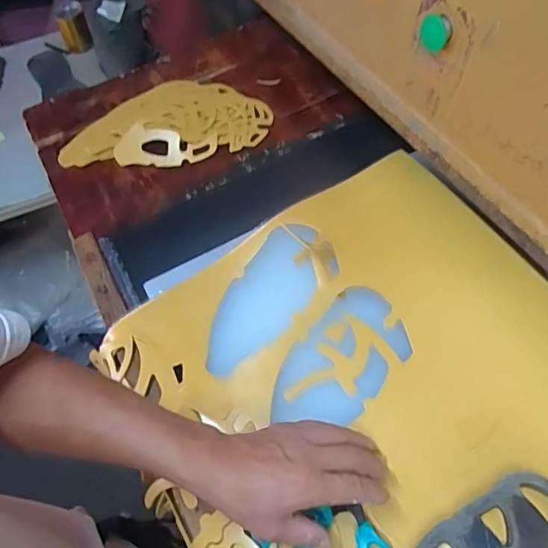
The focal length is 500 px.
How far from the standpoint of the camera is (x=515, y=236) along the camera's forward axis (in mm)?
588

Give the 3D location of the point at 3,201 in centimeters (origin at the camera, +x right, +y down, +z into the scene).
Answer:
(-54.7, -14.6, 101.5)

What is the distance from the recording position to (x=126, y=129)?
84.7cm

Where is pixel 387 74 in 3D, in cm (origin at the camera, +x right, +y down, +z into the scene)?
(15.8, -27.8, 69.9)

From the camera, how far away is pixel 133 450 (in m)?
0.411

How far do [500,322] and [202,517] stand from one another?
468 millimetres

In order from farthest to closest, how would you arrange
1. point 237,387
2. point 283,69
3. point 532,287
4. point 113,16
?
point 113,16 → point 283,69 → point 532,287 → point 237,387

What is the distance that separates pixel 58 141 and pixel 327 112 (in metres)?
0.471

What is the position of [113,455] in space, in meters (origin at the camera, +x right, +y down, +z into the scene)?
(-0.131, 0.148, 0.411)

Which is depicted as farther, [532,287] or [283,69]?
[283,69]

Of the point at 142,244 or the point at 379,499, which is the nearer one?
the point at 379,499

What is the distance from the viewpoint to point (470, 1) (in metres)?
0.519

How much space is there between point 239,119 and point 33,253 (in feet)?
2.750

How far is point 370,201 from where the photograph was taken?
2.256ft

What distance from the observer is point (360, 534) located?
0.470 m

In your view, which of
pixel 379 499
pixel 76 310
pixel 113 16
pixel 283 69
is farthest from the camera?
pixel 76 310

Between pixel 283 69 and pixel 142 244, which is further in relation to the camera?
pixel 283 69

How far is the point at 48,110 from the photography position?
955mm

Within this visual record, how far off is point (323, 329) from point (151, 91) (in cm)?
56.2

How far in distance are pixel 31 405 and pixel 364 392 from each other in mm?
338

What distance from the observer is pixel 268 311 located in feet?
2.020

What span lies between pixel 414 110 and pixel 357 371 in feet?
1.176

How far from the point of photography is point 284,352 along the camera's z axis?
0.592 m
